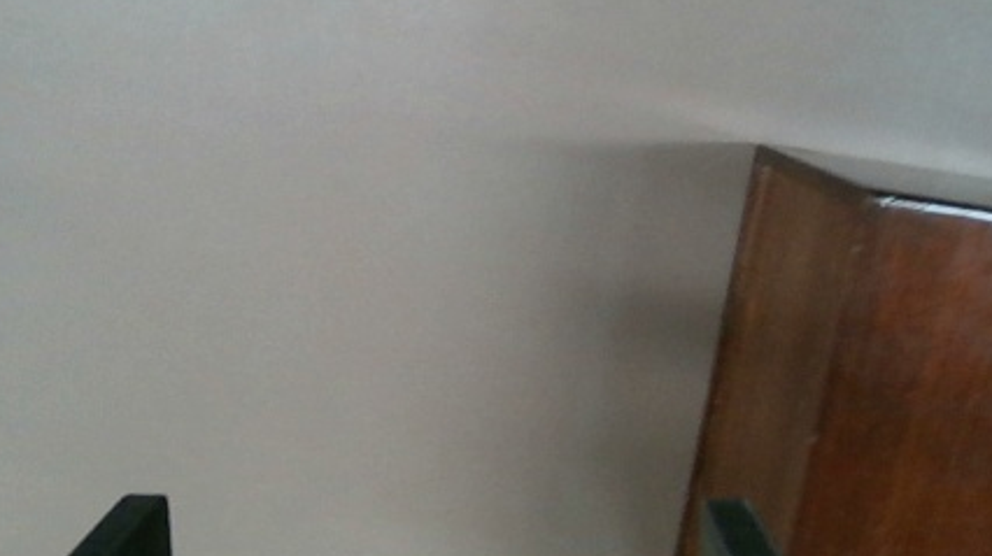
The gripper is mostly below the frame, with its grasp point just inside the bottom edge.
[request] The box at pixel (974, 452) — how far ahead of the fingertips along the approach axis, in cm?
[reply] approximately 22.7 centimeters
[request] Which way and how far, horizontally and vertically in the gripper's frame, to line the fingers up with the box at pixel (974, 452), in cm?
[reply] 22.3 centimeters to the right; 6.7 centimeters down
